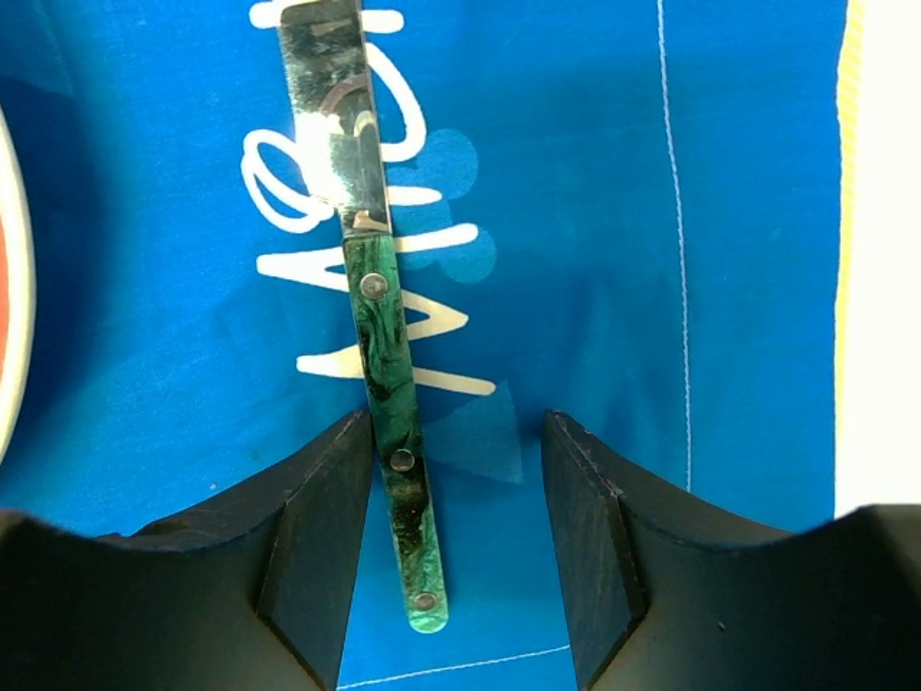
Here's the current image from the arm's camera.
1. Project the fingertip-to-green-handled knife at (377, 333) vector onto the approach axis: how long is it in mm? Digits only.
9
2. Would lining up on the green-handled knife at (377, 333) mean heading right?
No.
